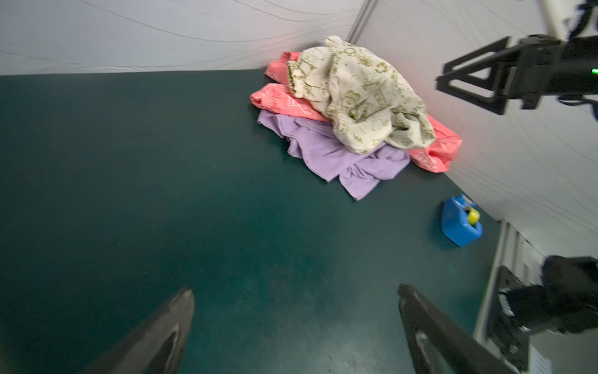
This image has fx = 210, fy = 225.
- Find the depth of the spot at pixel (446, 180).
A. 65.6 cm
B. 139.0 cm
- A.
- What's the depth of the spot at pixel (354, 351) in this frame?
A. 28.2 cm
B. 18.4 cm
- A.
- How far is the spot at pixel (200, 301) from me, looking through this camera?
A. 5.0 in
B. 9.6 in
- B.
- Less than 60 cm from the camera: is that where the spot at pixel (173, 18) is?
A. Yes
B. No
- A.
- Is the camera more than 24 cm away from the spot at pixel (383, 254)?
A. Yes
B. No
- A.
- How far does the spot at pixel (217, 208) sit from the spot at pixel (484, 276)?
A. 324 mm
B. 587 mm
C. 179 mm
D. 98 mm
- B.
